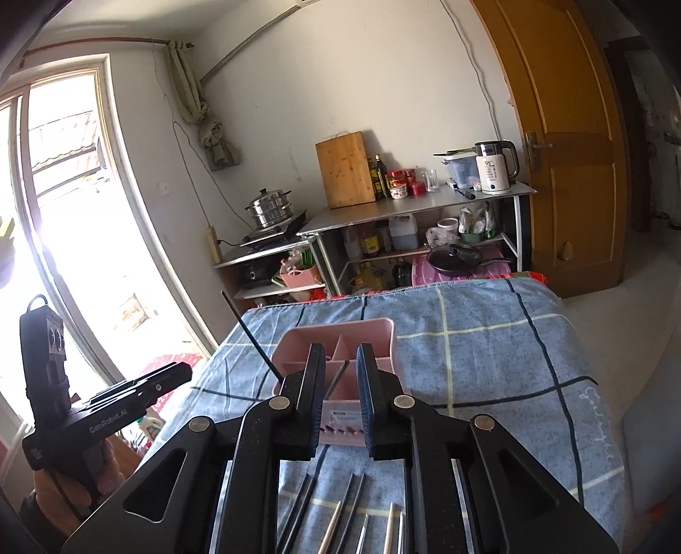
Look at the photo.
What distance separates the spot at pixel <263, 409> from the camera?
Around 0.07 m
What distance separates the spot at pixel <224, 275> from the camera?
Around 1.62 m
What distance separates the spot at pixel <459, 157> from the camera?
Around 1.10 m
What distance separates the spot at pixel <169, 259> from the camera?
Around 1.26 m
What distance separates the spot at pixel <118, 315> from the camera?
Around 2.90 m
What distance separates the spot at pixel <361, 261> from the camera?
Around 1.63 m
